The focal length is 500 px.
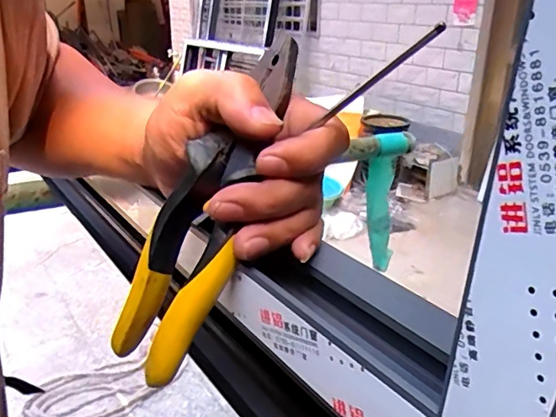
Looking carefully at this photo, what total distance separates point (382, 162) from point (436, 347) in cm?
108.9

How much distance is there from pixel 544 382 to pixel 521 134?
0.069 metres

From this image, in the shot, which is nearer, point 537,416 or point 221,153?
point 537,416

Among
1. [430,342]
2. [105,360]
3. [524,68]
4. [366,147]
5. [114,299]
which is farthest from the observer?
[114,299]

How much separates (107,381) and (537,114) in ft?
7.057

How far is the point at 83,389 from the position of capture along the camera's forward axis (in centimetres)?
195.2

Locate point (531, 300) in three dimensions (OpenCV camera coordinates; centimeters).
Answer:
(7.0, 2.5, 13.9)

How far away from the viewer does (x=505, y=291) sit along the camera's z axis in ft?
0.477

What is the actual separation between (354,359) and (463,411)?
5.2 cm

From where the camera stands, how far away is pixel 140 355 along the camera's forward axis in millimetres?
2215

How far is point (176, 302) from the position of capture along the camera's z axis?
265mm

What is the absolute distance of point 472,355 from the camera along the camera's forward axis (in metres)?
0.158

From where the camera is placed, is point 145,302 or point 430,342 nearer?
point 430,342

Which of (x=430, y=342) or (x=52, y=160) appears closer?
(x=430, y=342)

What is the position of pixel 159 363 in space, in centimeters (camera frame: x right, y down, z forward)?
(-6.2, 8.1, 26.3)

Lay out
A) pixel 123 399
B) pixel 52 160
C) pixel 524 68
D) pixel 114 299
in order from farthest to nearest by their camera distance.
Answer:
pixel 114 299, pixel 123 399, pixel 52 160, pixel 524 68

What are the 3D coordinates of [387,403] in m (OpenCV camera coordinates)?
(0.043, 0.076, 0.195)

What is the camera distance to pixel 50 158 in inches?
16.40

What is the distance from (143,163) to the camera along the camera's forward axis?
1.154 ft

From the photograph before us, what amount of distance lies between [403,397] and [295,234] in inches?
4.36

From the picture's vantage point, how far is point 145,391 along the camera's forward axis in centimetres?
194.2

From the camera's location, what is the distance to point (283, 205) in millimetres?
261

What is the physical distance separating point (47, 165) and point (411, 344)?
1.093ft
